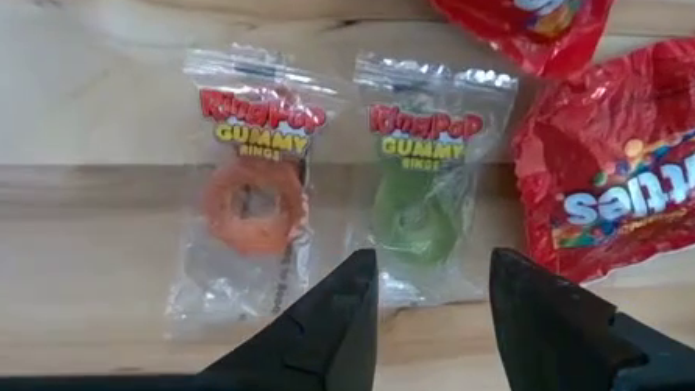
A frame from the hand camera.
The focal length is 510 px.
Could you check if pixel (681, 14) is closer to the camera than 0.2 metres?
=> Yes.
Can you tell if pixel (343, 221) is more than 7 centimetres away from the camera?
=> Yes.
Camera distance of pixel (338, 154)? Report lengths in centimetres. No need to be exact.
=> 13 centimetres.
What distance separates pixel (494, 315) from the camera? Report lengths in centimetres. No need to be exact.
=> 10 centimetres.
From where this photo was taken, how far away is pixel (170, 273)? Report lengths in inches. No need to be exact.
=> 5 inches.
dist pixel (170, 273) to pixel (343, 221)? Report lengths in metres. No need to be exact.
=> 0.05 metres.
